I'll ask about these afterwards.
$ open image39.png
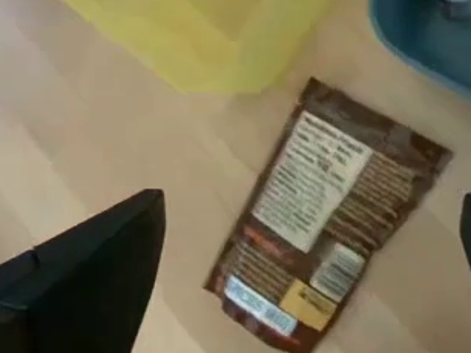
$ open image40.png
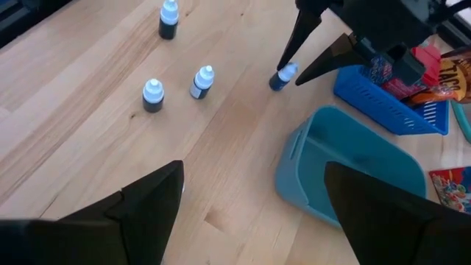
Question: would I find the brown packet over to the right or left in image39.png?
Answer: Right.

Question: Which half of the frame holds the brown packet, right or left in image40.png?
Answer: Right.

